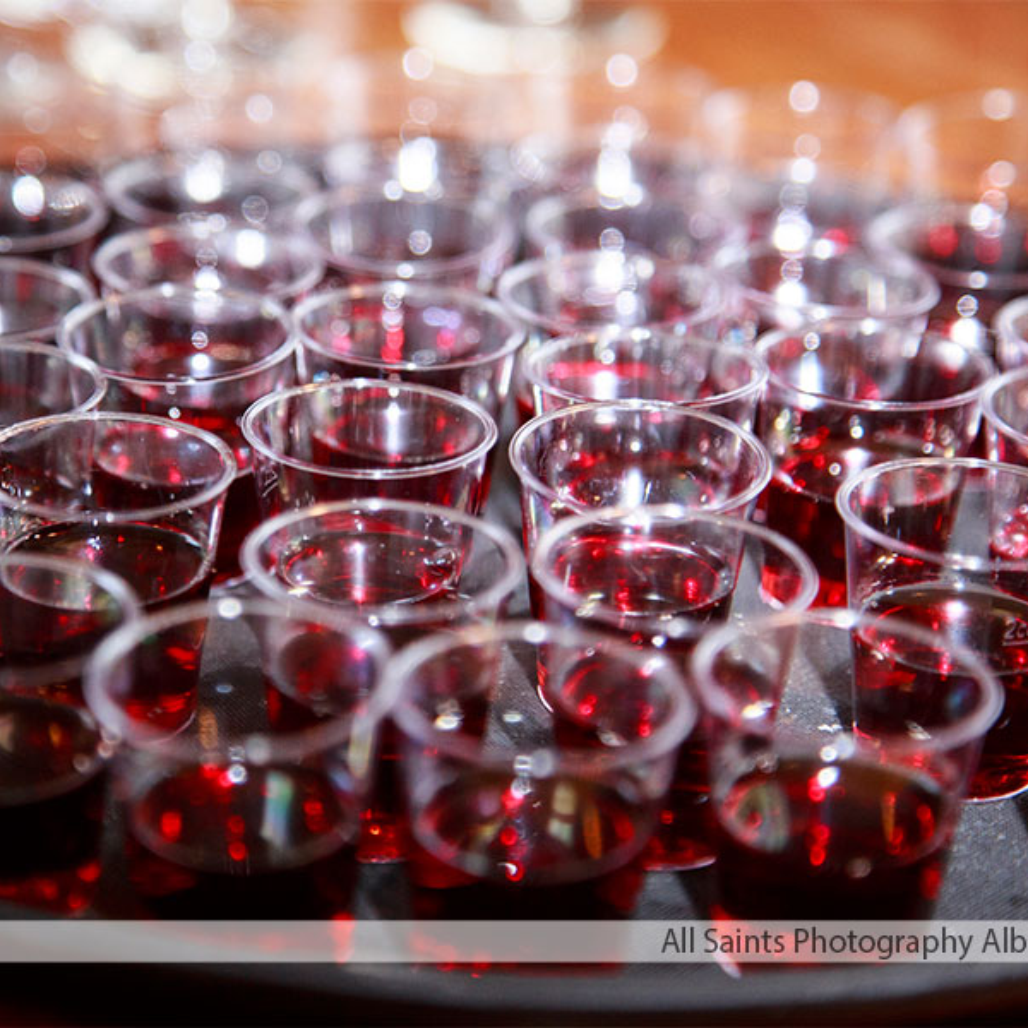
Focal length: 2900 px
Query: Measure the cup rim at (850, 624) for me, longest side. (in centimetres) Just the number.
Result: 4.1
Query: What's the camera depth reading for the cup rim at (850, 624)? (in centimetres) Just the number.
Result: 41.4
Query: What's the z-distance of the red wine in cup at (828, 843) from the camera? (in centimetres) Just the number.
Result: 38.7
